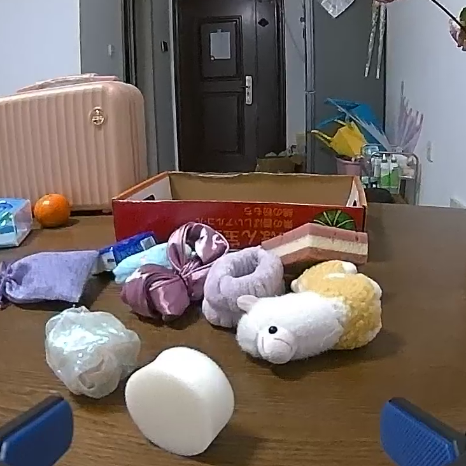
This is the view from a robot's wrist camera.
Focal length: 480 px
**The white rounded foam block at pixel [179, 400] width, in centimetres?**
About 5.8 centimetres.

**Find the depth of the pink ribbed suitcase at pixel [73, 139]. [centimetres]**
About 76.8 centimetres.

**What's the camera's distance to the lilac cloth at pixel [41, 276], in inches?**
About 18.5 inches.

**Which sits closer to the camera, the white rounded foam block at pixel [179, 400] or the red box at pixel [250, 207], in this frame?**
The white rounded foam block.

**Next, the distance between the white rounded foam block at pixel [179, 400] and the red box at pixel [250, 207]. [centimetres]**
About 35.4 centimetres.

